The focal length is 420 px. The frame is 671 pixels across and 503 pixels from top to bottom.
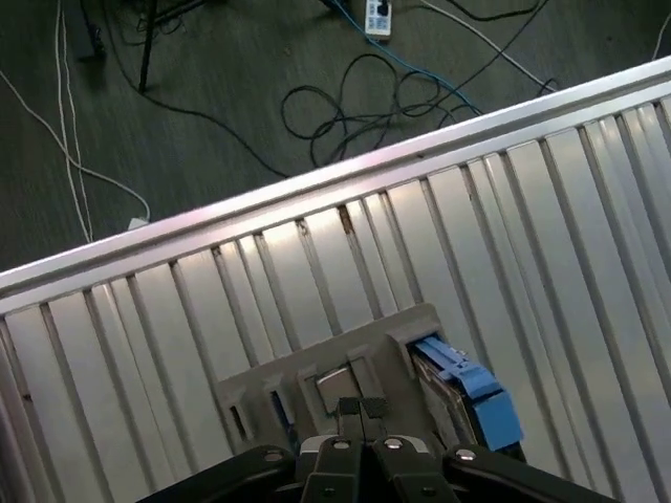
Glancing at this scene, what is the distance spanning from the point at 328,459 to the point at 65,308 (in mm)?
356

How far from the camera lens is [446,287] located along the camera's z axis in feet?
1.253

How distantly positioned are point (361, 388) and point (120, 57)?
4.200ft

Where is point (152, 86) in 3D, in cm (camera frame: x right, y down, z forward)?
(-53.1, -50.0, 121.3)

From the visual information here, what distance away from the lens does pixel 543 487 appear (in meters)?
0.096

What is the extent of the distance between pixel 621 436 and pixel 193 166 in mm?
1152

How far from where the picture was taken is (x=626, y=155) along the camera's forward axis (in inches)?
15.46

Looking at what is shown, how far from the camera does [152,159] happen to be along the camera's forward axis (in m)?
1.208

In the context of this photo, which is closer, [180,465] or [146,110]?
[180,465]

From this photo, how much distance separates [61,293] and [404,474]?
1.231ft

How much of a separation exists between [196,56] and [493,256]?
45.68 inches

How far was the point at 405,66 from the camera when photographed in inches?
49.15

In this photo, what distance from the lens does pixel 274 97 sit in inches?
48.32

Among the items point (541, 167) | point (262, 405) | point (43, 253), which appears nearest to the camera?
point (262, 405)

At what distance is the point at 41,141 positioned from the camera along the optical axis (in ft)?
3.943

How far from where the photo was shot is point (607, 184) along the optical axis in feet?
1.276

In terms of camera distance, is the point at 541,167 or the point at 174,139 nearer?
the point at 541,167

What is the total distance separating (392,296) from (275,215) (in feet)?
0.425

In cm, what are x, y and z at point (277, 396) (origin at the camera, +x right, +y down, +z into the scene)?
(-4.6, 11.7, 34.6)

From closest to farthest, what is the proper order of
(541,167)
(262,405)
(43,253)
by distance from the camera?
1. (262,405)
2. (541,167)
3. (43,253)

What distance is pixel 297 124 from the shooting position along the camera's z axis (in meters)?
1.228

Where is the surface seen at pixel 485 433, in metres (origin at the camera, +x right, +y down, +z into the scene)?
(0.081, 0.094, 0.219)

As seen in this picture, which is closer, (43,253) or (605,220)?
(605,220)
